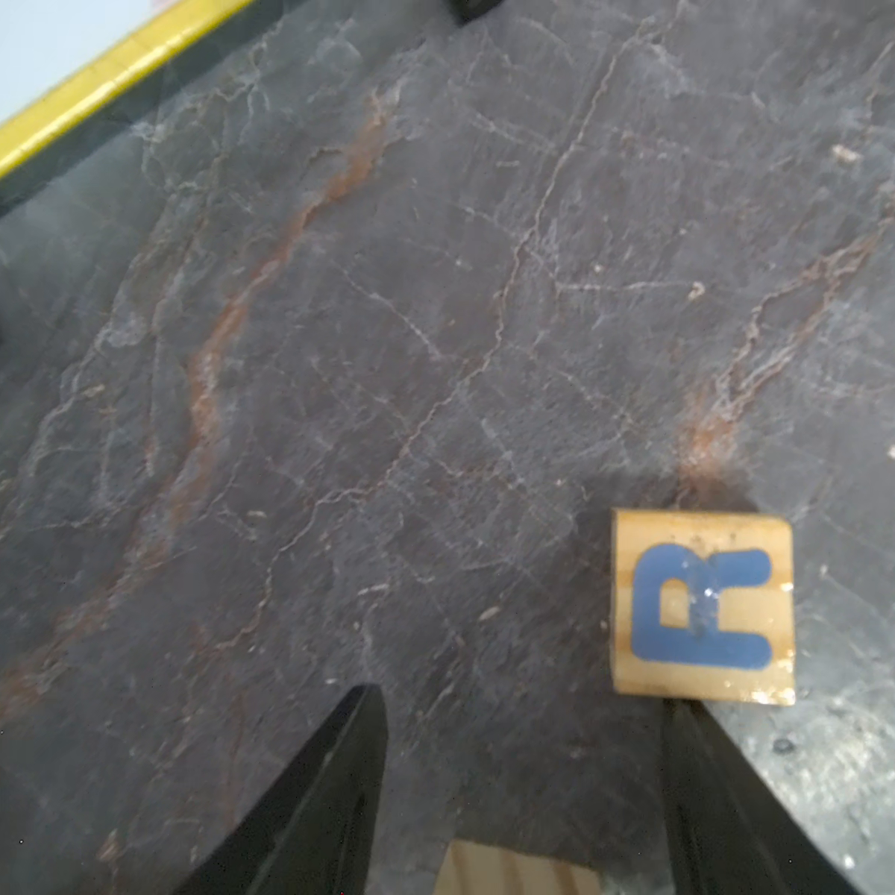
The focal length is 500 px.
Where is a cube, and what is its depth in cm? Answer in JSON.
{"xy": [478, 868], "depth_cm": 9.3}
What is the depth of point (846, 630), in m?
0.096
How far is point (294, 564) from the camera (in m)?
0.111
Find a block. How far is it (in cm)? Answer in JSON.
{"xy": [702, 604], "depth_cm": 8.3}
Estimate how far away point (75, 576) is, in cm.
11.6
